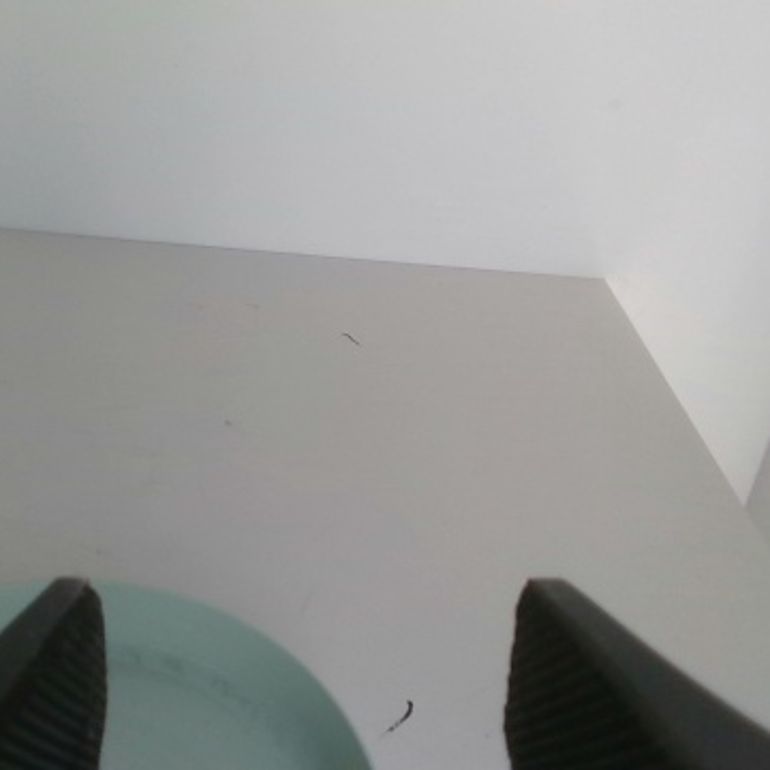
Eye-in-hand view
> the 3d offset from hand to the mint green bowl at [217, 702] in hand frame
Shift 2.2 cm left, 13.2 cm down and 15.5 cm forward.
